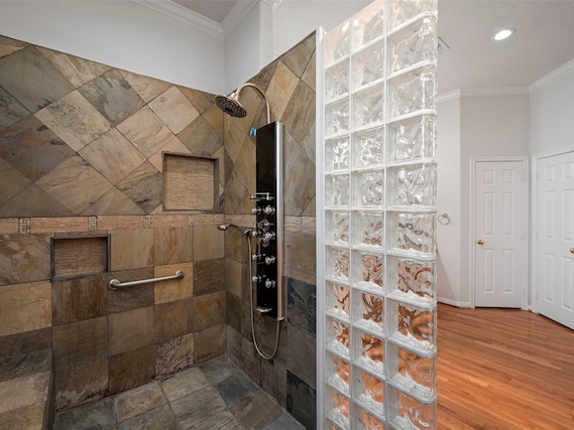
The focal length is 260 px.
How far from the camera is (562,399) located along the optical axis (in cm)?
176

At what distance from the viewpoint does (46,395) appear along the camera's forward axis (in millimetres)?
1300

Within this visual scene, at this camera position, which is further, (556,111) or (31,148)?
(556,111)

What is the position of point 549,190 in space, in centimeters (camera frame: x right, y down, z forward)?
(321, -30, 311)

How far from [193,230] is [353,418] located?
166 cm

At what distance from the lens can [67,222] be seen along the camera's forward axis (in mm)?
1716

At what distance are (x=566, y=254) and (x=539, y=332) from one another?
37.6 inches

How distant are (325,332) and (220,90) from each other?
6.96 ft

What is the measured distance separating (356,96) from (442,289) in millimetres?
3587

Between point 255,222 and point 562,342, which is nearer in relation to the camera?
point 255,222

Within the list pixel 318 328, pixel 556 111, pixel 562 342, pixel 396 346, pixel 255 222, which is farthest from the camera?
pixel 556 111

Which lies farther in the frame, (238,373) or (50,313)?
(238,373)

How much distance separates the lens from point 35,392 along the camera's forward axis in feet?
4.30

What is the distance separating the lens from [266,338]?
72.5 inches

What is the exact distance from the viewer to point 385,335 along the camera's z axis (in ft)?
3.72

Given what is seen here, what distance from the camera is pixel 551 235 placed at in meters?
3.07

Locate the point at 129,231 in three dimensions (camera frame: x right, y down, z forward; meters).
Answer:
(-1.12, 0.12, 1.91)

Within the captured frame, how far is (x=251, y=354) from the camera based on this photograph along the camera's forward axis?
1999mm

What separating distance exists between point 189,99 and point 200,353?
210 centimetres

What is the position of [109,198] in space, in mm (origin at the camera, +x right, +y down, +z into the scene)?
(-1218, -111, 1843)

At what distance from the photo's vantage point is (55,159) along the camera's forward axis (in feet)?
5.53

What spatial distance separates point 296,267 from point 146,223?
118cm

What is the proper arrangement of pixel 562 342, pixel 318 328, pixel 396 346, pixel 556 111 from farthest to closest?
pixel 556 111
pixel 562 342
pixel 318 328
pixel 396 346
